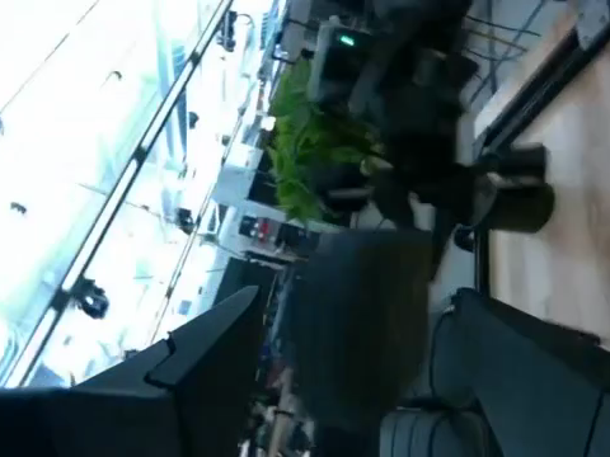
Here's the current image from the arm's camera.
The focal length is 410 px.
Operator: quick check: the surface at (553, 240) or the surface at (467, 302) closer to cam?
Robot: the surface at (467, 302)
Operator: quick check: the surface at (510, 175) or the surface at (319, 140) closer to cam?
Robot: the surface at (510, 175)
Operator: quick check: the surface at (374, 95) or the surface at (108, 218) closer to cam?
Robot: the surface at (374, 95)
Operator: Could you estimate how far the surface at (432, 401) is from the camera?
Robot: approximately 37.2 cm
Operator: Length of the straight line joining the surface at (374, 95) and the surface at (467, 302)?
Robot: approximately 27.3 cm
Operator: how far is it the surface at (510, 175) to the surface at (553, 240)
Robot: approximately 33.0 cm
